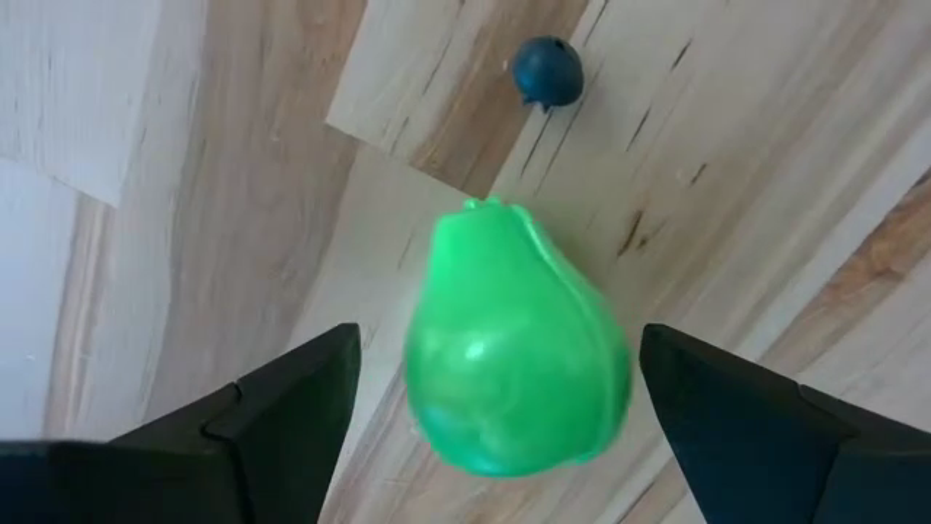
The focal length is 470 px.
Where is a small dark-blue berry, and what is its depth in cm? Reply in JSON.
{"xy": [549, 70], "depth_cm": 9.7}
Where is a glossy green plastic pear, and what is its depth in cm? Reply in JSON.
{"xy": [509, 350], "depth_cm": 9.2}
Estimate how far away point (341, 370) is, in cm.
9.1
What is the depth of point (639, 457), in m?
0.15
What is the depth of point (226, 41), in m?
0.11
